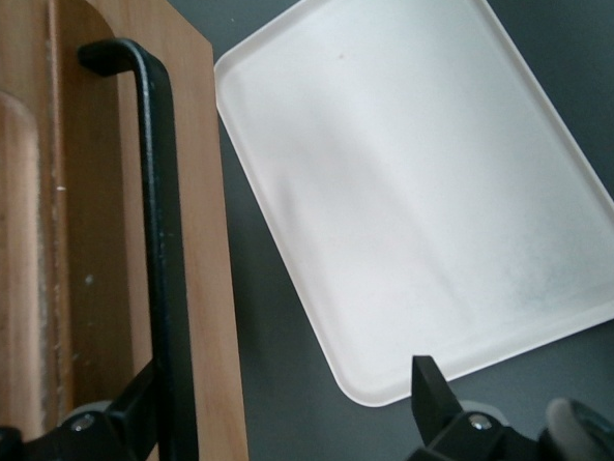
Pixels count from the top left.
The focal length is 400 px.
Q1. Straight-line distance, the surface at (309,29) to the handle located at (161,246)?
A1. Roughly 13.7 in.

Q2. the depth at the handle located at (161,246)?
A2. Roughly 5.2 in.

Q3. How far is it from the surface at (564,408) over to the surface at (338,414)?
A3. Roughly 12.1 in.

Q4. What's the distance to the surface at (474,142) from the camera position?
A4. Roughly 13.8 in.

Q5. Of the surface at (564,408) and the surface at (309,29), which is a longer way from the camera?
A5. The surface at (309,29).

